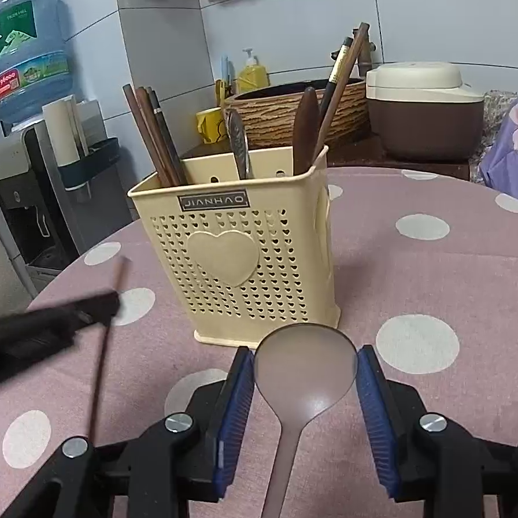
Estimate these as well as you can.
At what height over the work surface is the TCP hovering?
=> 12.4 centimeters
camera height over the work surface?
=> 22.6 centimeters
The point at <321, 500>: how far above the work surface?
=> 0.0 centimeters
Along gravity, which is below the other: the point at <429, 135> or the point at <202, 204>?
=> The point at <429, 135>
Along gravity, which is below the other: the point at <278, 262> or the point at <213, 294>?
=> The point at <213, 294>
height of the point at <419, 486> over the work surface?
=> 14.6 centimeters
